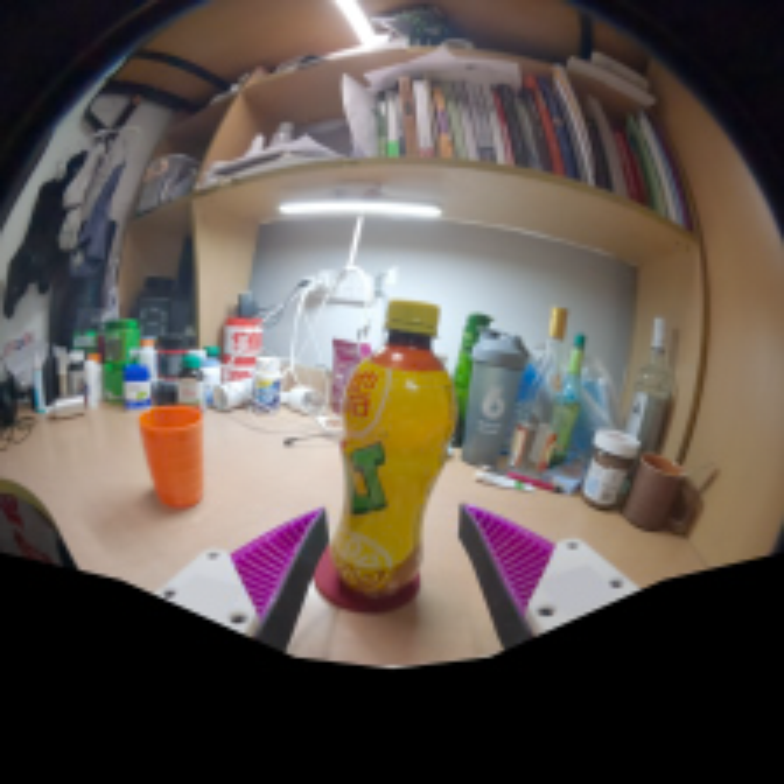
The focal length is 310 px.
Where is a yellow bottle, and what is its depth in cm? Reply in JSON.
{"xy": [390, 456], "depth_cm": 15.1}
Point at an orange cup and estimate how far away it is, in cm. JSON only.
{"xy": [173, 456], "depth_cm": 22.6}
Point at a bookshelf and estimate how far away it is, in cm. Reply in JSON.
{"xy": [491, 141], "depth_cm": 35.2}
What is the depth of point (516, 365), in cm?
45.2
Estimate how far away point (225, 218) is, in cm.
57.4
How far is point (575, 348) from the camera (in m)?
0.469
